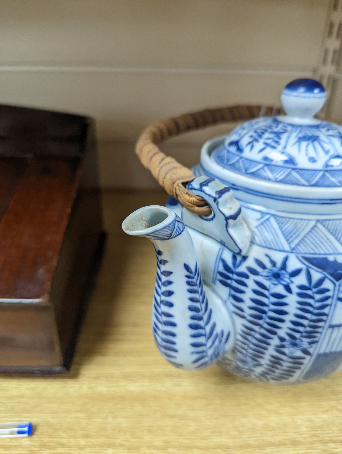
Q1. How much distance separates the camera from the teapot spout at column 180, row 293? No need to be exact.
A1. I'd estimate 0.26 meters.

Q2. Longest visible extent of the teapot spout at column 180, row 293? No need to be exact.
A2. Maybe 0.10 meters.

Q3. How much jaw opening does the handle lug on teapot at column 220, row 215 require? No need to be exact.
A3. Maybe 0.03 meters.

